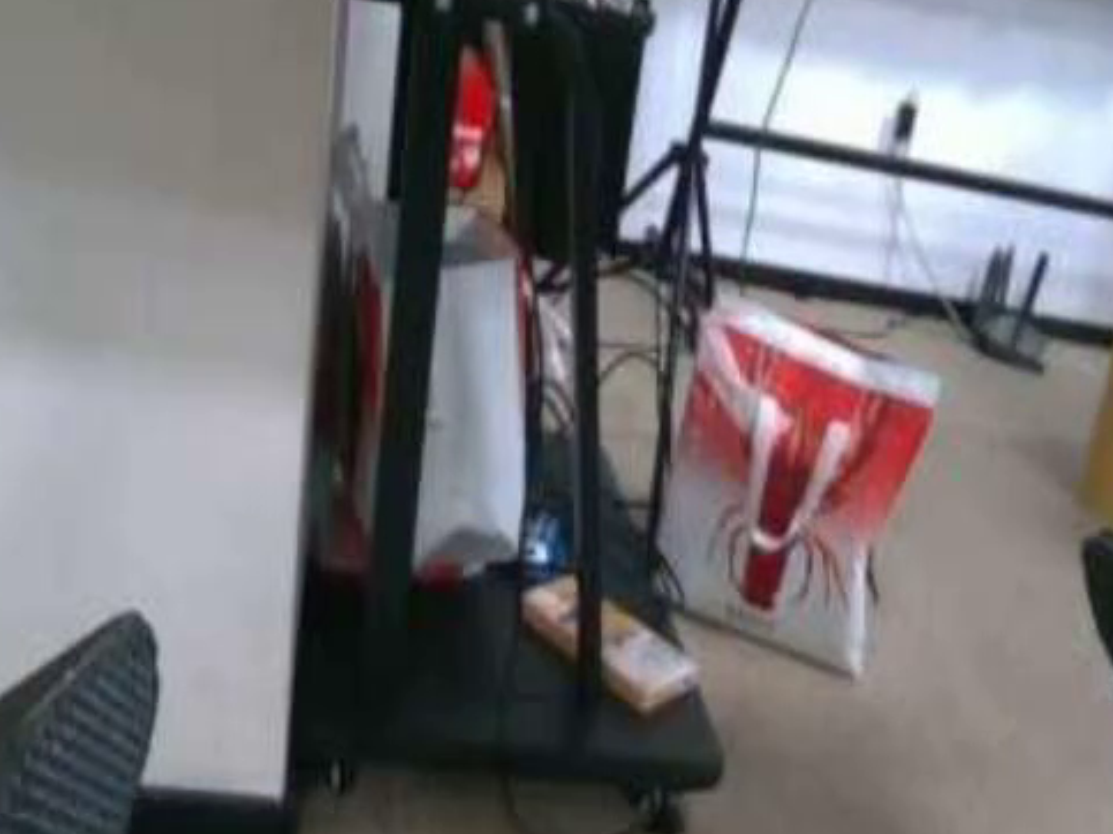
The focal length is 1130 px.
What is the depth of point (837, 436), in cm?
134.5
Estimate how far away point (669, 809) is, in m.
1.12
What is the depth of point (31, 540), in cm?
86.6
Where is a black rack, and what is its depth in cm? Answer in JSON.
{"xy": [415, 676], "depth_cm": 109.5}
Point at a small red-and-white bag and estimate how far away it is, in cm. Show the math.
Pixel: (807, 427)
Edge pixels: (673, 453), (891, 513)
Size in the image = sqrt((891 - 673)^2 + (513 - 453)^2) = 226 px
True size ≈ 26.9 cm
Distance = focal length * true size / size in the image = 1130 * 26.9 / 226 = 134.5 cm
